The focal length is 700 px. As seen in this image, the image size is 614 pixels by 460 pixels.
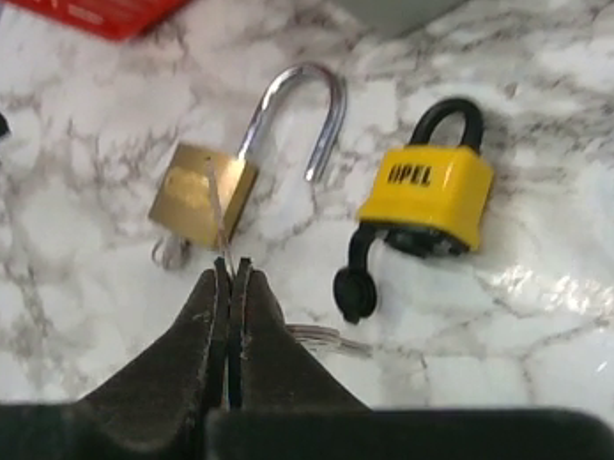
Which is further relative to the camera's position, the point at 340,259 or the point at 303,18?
the point at 303,18

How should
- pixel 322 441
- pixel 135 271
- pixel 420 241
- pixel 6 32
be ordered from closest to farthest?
pixel 322 441 < pixel 420 241 < pixel 135 271 < pixel 6 32

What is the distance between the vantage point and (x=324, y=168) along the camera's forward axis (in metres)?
0.344

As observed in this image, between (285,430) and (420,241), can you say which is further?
(420,241)

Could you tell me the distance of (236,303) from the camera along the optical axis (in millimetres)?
123

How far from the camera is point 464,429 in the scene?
0.034 m

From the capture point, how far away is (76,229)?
48.3 cm

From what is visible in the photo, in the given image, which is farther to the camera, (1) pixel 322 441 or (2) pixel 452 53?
(2) pixel 452 53

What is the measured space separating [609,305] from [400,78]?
5.62 inches

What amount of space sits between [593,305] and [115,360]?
0.274 metres

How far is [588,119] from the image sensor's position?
0.264m

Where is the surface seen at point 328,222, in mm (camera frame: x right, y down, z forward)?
(10, -4, 333)

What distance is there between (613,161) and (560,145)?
0.021 meters

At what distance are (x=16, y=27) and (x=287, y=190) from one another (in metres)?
0.459

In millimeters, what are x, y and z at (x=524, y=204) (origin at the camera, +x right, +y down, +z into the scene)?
(83, -10, 271)

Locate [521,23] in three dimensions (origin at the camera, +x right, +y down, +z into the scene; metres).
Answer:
(0.090, -0.087, 0.295)

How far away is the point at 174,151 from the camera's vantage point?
40.7 cm

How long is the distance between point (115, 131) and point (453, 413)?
0.480 m

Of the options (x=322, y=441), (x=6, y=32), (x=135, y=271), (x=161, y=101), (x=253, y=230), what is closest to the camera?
(x=322, y=441)

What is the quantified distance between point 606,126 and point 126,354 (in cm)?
28.3

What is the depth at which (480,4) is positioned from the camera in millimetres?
311

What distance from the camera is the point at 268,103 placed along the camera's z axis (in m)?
0.372

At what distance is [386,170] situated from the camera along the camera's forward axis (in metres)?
0.289
